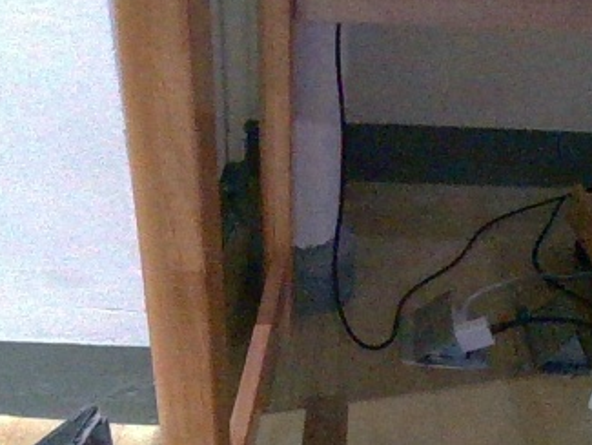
The nearer to the camera, of the spot at pixel (485,261) and the spot at pixel (2,72), is the spot at pixel (2,72).
Out of the spot at pixel (183,190) and the spot at pixel (554,303), closest to the camera is the spot at pixel (183,190).
The camera sees the spot at pixel (266,103) at a depth of 29.7 inches.
The spot at pixel (2,72) and the spot at pixel (190,112) are 14.9 inches apart.
For the spot at pixel (48,154) versus the spot at pixel (190,112), closer to the camera is the spot at pixel (190,112).
